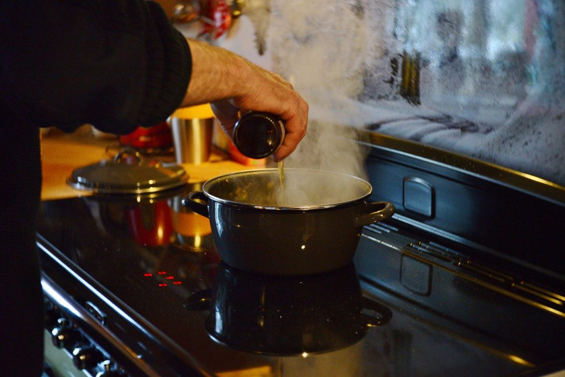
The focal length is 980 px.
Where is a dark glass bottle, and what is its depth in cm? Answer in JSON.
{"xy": [259, 134], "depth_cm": 135.6}
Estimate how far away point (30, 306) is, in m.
1.411
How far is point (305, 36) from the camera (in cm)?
193.3
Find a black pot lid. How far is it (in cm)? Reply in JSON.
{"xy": [127, 176], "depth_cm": 199.0}
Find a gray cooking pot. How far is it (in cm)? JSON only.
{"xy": [287, 221], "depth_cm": 139.4}
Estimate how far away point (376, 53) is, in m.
1.733
